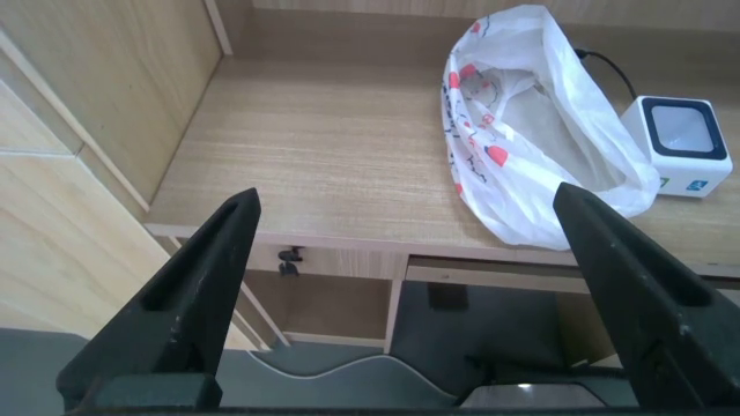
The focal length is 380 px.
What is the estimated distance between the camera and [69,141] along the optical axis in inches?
13.55

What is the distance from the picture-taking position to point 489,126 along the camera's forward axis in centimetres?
53.3

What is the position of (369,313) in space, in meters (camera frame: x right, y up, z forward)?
(-0.002, -0.253, 0.975)

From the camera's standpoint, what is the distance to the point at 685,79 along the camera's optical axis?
60.5 centimetres

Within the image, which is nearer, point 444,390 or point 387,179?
point 387,179

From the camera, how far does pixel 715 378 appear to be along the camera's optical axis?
6.8 cm

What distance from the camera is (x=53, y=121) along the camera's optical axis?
326 millimetres

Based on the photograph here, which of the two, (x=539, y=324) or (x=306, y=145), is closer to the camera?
(x=306, y=145)

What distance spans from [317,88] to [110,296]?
525 millimetres

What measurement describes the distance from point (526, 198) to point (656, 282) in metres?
0.32

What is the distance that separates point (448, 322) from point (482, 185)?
743mm

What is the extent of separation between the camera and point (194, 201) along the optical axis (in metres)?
0.46

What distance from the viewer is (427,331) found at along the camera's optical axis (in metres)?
1.07

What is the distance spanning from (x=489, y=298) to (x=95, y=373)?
1.15 meters

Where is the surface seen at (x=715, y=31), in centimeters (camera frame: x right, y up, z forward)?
(61.7, 32.9, 67.7)

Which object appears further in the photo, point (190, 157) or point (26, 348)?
point (26, 348)

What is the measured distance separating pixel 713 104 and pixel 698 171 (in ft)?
0.73

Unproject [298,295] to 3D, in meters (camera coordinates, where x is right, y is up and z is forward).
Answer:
(-0.186, -0.209, 0.992)

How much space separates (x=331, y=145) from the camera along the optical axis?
50.8 cm

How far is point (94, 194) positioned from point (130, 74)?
0.13m

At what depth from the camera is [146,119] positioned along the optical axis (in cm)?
43.4

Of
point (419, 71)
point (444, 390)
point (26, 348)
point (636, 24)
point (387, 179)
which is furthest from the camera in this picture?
point (26, 348)

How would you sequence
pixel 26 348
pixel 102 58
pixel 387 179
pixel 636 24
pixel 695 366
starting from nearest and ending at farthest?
pixel 695 366, pixel 102 58, pixel 387 179, pixel 636 24, pixel 26 348
